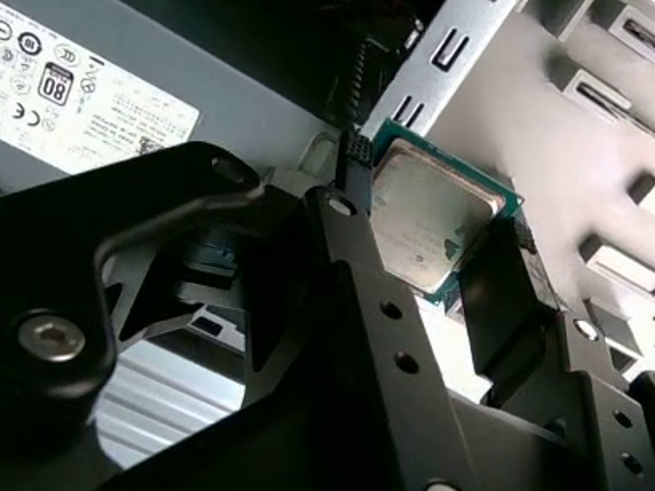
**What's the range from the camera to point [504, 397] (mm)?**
121 mm from the camera.

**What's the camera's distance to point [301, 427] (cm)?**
Roughly 7.6 cm from the viewpoint.

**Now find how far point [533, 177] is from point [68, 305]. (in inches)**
Estimated: 13.2 in.

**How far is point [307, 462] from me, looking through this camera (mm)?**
It's about 72 mm away.

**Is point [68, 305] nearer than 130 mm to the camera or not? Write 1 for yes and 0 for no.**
1

